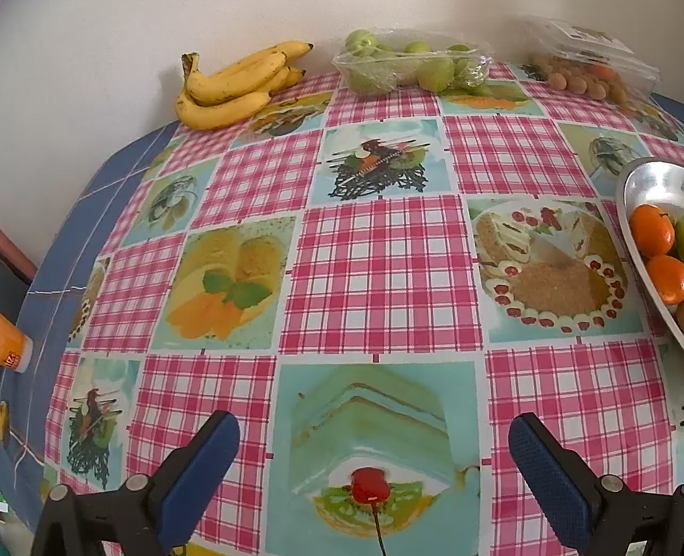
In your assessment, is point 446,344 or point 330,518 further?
point 446,344

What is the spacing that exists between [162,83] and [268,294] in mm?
534

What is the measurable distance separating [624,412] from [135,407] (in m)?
0.330

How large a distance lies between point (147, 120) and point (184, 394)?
596 millimetres

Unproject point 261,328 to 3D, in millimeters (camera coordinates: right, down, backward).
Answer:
(-53, 32, -209)

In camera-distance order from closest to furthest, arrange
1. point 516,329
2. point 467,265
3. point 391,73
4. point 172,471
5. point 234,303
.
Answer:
point 172,471, point 516,329, point 467,265, point 234,303, point 391,73

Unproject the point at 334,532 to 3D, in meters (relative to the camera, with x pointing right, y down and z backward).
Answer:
(-0.007, 0.127, -0.128)

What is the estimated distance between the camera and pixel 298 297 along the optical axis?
21.5 cm

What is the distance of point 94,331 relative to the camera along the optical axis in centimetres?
26.1

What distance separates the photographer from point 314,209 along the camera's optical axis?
0.259 metres

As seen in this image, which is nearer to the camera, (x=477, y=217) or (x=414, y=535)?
(x=414, y=535)

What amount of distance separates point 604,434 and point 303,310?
0.649 ft

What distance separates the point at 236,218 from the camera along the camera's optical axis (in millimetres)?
280

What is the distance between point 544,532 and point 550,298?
0.449 ft

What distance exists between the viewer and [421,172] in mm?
256

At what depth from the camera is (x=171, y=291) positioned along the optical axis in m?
0.254

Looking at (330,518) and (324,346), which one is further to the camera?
(324,346)

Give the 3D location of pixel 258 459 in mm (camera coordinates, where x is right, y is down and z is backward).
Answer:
(-50, 101, -160)

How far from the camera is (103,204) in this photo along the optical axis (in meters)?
0.424

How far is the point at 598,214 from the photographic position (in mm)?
193

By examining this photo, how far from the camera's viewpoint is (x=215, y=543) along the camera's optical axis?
5.24 inches

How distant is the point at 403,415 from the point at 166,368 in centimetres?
17.3

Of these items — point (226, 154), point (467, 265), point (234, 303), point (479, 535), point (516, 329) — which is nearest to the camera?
point (479, 535)
